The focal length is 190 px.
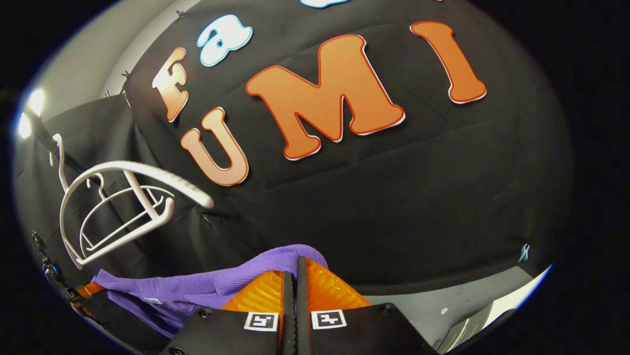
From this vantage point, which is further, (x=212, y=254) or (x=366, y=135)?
(x=212, y=254)

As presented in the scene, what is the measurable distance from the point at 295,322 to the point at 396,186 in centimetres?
55.3

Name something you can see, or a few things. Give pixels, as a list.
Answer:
- rail (44, 131)

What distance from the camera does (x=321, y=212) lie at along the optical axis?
0.662 metres

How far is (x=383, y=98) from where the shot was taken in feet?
1.444

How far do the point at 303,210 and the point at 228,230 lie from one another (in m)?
0.485

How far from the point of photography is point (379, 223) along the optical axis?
0.632 meters

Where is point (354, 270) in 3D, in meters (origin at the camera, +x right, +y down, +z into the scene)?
(0.208, 0.507, 0.808)

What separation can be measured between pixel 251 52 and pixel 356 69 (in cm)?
33.2

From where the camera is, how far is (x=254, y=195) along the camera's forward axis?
702 mm

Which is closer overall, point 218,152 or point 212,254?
point 218,152

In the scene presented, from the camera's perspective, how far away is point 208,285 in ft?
0.419

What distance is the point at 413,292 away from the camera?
85.7cm

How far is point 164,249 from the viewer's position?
0.786 m

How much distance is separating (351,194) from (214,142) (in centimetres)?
54.0

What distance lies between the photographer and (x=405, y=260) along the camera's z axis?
71.0 cm

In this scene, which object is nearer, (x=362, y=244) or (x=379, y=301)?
(x=362, y=244)

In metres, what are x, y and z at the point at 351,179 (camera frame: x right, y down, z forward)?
(0.112, 0.006, 0.575)
